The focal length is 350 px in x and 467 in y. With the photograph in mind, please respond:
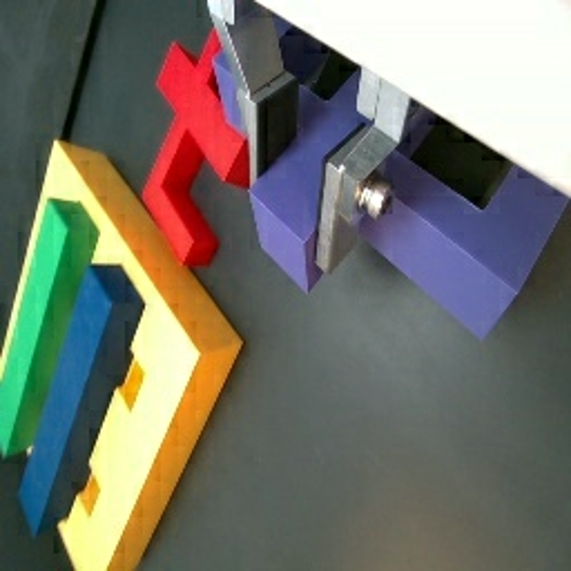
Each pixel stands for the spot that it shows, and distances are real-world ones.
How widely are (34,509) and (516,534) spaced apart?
371 millimetres

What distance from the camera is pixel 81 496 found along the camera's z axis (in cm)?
32.4

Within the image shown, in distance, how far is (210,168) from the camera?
0.301m

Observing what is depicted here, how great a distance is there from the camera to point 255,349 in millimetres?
281

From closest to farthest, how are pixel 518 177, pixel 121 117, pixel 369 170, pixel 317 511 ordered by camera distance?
pixel 369 170 → pixel 518 177 → pixel 317 511 → pixel 121 117

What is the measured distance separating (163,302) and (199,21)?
191mm

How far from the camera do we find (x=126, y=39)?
356 mm

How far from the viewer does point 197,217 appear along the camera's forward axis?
0.982 feet

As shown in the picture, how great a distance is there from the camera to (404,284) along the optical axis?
8.68 inches

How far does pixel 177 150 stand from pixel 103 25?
0.193 meters

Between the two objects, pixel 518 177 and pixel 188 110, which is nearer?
pixel 518 177

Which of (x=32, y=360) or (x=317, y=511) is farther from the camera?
(x=32, y=360)

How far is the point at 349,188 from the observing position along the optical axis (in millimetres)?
120

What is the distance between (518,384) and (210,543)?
26.2 centimetres

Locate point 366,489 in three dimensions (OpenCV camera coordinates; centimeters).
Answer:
(6.0, 10.3, 23.6)

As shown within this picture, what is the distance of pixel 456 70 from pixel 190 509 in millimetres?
338

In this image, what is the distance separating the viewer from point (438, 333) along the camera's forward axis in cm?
21.1

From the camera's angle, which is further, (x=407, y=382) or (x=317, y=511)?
(x=317, y=511)

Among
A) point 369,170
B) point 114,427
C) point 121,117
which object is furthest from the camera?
point 121,117

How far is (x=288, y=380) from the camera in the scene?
26.5 centimetres

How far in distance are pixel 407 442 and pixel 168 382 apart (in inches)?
6.60

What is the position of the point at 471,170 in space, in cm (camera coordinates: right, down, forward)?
(10.8, -4.9, 19.4)

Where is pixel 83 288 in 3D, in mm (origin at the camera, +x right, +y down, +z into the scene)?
(-147, 1, 261)
